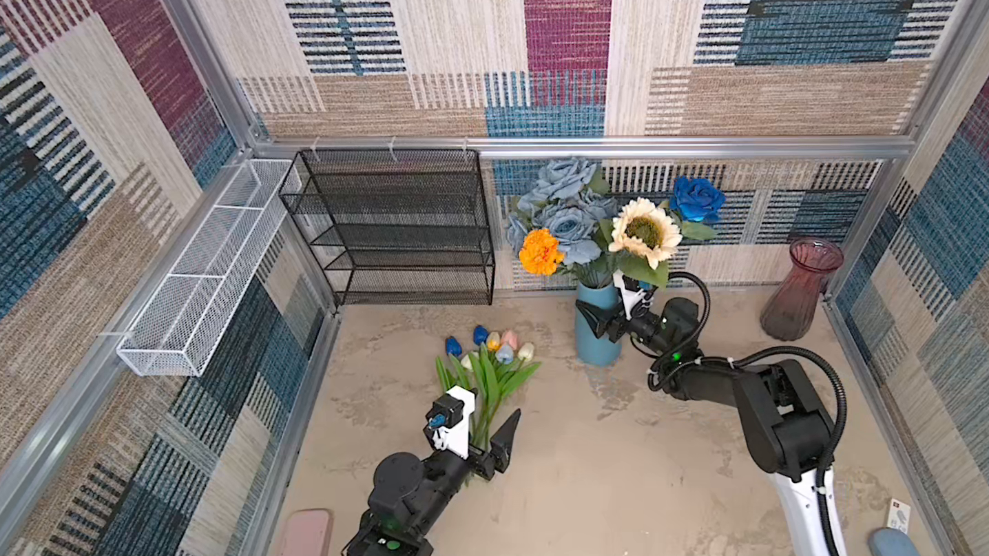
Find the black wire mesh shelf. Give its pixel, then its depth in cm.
(386, 225), 112.2 cm
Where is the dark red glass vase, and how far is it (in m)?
(790, 313), 1.081 m
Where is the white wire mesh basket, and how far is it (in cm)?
(180, 326), 71.8 cm
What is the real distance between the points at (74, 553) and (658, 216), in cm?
82.8
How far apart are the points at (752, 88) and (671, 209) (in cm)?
37.0
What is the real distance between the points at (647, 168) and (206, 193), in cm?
78.0
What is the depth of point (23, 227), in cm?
55.1
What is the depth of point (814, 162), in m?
1.044
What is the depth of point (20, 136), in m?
0.550
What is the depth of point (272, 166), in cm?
95.4
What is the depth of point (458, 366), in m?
1.064
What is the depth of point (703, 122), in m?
0.968
